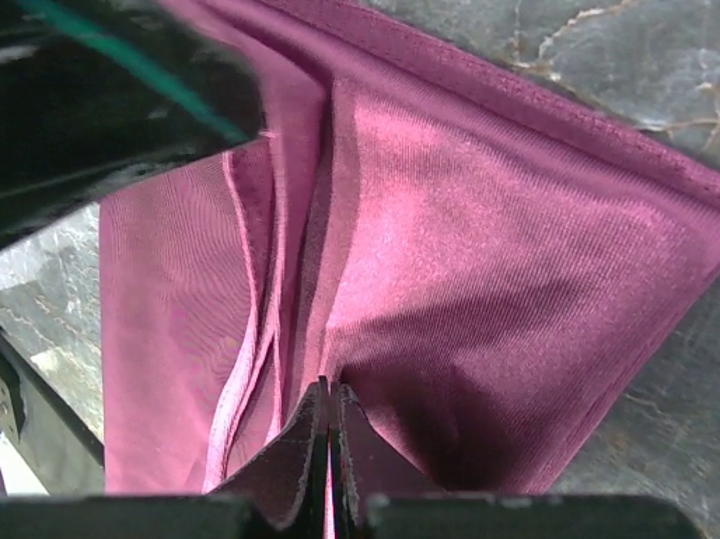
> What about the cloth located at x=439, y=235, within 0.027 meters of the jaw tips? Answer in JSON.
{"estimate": false}
